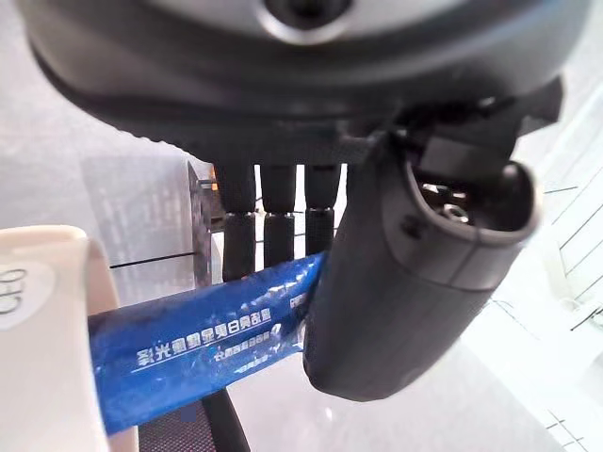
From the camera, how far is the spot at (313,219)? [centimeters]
14.4
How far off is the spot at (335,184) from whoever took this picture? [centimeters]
13.1
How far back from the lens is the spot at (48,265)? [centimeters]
6.9
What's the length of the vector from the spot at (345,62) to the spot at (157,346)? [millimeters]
79
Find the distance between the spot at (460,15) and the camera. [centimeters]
4.0
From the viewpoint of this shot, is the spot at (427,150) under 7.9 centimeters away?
Yes.
